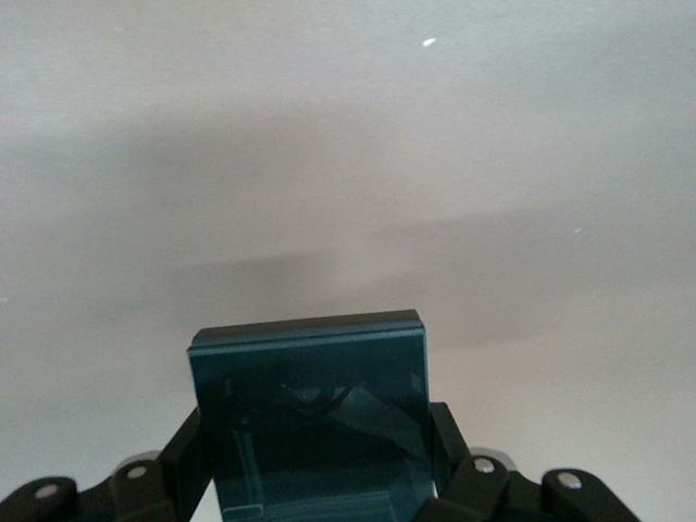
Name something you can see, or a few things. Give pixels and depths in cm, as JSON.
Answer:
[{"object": "phone", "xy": [310, 404], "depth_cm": 13.1}]

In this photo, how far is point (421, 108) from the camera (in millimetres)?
213

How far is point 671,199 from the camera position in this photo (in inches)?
9.48

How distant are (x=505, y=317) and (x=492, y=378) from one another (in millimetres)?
49

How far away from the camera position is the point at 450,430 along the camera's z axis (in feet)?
0.423

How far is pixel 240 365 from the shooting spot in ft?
0.418

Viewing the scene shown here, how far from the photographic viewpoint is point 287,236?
23.7 centimetres

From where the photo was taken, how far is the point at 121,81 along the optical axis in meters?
0.200

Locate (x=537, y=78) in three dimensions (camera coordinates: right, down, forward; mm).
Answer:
(94, -93, 210)

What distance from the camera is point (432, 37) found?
0.657 feet

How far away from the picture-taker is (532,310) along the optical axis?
0.266 m

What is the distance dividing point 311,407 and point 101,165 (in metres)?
0.172

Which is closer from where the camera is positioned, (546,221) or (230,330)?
(230,330)

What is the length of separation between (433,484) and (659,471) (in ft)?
1.022

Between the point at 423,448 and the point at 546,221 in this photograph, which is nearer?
the point at 423,448

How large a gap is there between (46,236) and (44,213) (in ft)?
0.044

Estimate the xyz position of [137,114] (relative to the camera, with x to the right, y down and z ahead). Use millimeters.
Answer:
(-105, -73, 207)

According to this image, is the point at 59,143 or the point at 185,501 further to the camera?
the point at 59,143
